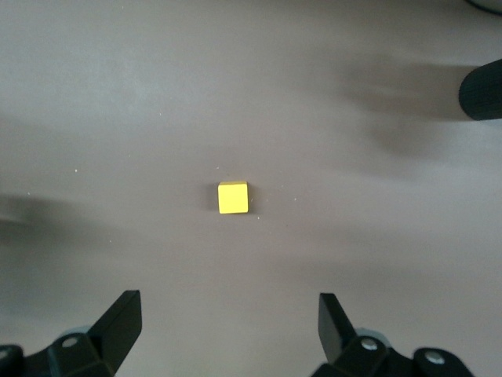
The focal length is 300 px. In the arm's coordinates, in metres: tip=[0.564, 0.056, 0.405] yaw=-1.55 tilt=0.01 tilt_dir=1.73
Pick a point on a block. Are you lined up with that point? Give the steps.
Block: pixel (234, 197)
Where the gripper would land: (246, 200)
Offset right in the picture ≈ -0.021 m
Offset up in the picture ≈ 0.004 m
Picture right, in the arm's axes = (cos(yaw), sin(yaw)) = (cos(-1.55), sin(-1.55)) = (0.021, -1.000)
Picture up, in the arm's axes = (-sin(yaw), cos(yaw)) = (1.000, 0.021)
Move = offset right × picture right + offset up × picture up = -0.021 × (0.021, -1.000) + 0.004 × (1.000, 0.021) = (0.004, 0.021) m
Goal = tip + move = (0.564, 0.056) + (0.004, 0.021) = (0.568, 0.077) m
Length of the move = √(0.004² + 0.021²) = 0.021 m
Lined up (within 0.02 m)? 0.021 ≥ 0.02, so no
